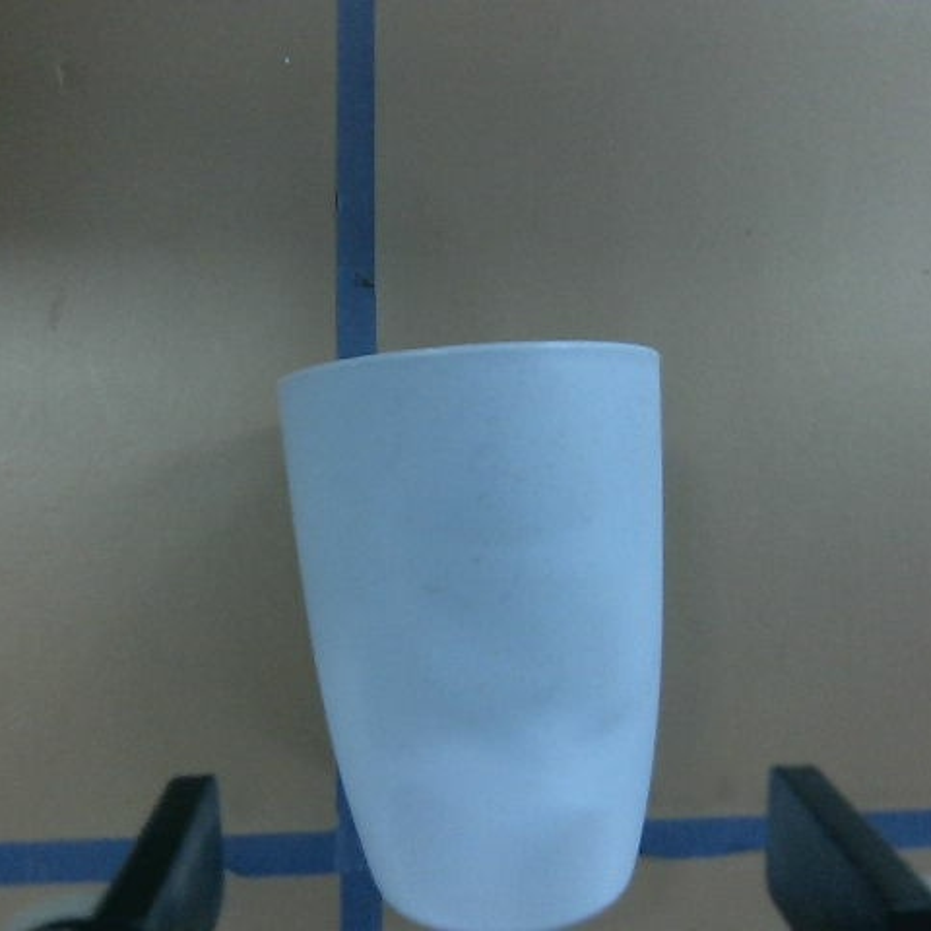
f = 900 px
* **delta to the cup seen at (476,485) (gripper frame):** Left: 0.2 centimeters / up: 5.4 centimeters / forward: 0.1 centimeters
